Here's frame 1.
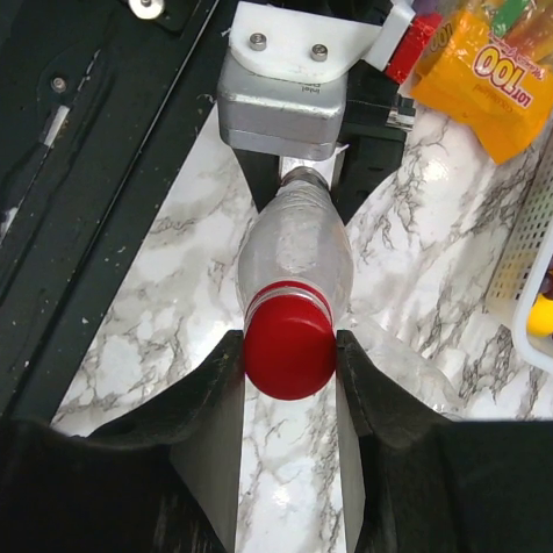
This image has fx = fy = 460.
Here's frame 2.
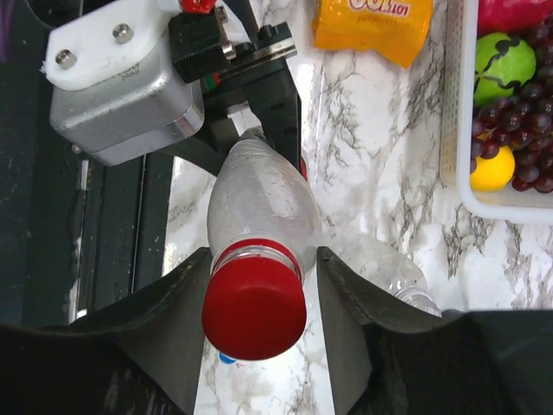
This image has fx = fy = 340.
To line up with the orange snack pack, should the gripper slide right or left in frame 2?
Right
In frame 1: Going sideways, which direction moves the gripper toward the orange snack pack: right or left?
Right
